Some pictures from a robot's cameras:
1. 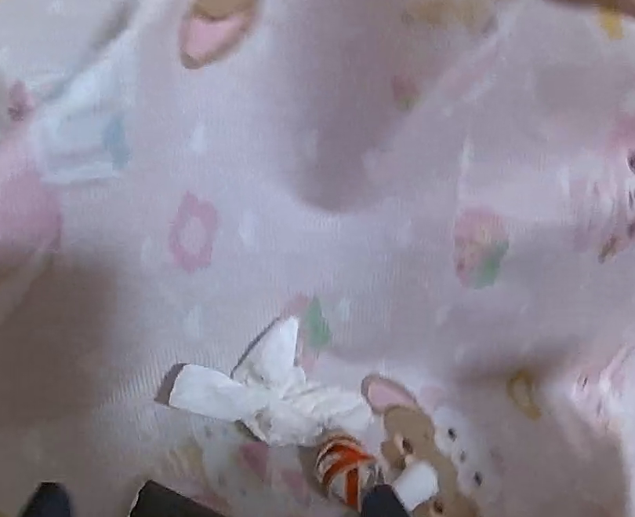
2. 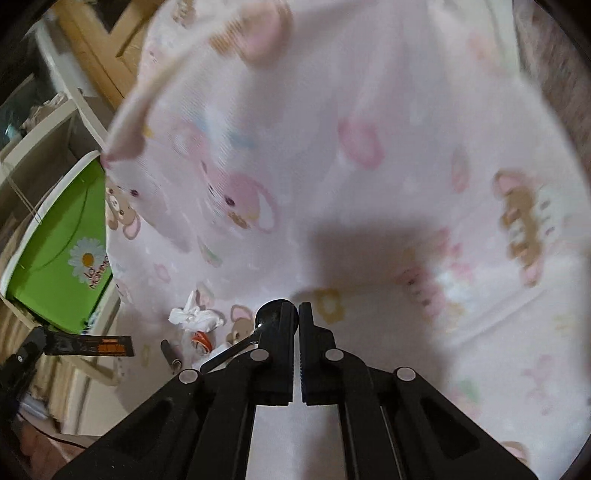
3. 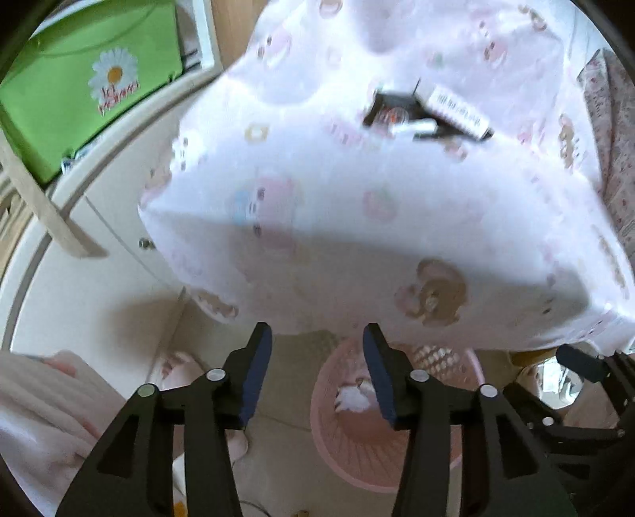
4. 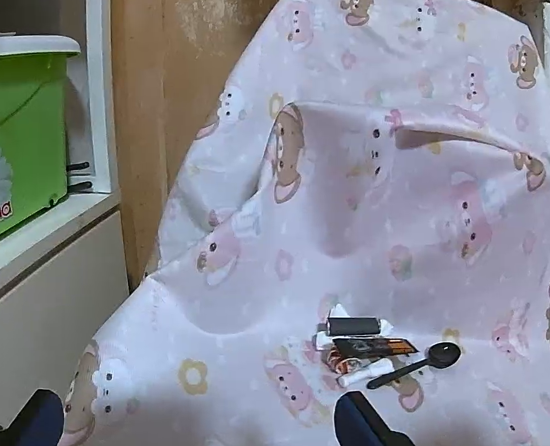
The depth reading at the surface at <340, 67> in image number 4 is 46.9 cm.
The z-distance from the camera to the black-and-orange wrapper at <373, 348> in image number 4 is 28.6 cm.
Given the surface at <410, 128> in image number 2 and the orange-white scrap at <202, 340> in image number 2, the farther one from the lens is the orange-white scrap at <202, 340> in image number 2.
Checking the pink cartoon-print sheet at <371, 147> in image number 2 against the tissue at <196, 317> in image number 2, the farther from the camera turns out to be the tissue.
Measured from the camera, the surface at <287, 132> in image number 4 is 31.9 cm away.
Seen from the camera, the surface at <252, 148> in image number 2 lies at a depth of 10.3 cm.
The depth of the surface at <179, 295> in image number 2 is 24.6 cm.
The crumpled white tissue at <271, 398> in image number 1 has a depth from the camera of 17.0 cm.
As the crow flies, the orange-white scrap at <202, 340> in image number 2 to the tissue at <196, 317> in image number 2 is 3.8 cm.
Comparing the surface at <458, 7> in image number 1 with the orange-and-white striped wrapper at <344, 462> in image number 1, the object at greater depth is the orange-and-white striped wrapper at <344, 462> in image number 1.
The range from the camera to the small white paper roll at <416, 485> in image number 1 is 17.0 cm.
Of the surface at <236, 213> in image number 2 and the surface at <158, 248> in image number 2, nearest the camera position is the surface at <236, 213> in image number 2.
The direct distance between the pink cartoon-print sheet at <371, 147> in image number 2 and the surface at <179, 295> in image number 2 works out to 25.4 cm.
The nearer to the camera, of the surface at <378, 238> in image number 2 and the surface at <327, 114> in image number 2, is the surface at <327, 114> in image number 2.
